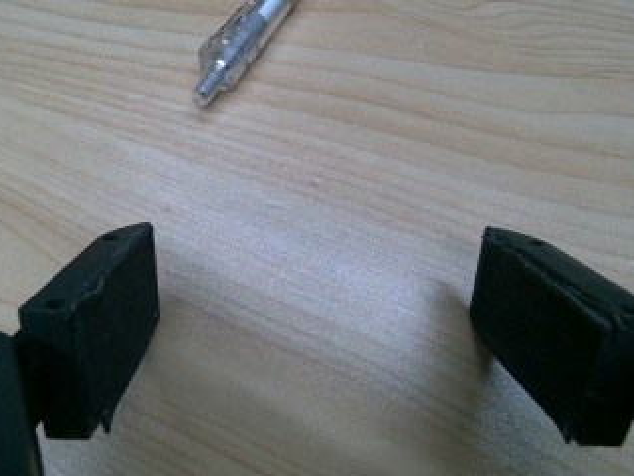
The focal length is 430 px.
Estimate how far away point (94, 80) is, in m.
0.138
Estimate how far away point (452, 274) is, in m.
0.107
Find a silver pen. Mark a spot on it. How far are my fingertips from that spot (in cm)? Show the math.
Where the fingertips would meet: at (312, 262), depth ≈ 11.2 cm
Silver pen: at (228, 54), depth ≈ 13.1 cm
Forward = object depth - fingertip depth = 13.1 - 11.2 = 1.9 cm
Right of the fingertips ≈ -2.4 cm
Down from the fingertips ≈ -6.2 cm
Straight-line distance = √(forward² + right² + down²) = √(1.9² + (-2.4)² + (-6.2)²) = 6.9 cm
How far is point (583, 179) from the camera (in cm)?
12.1
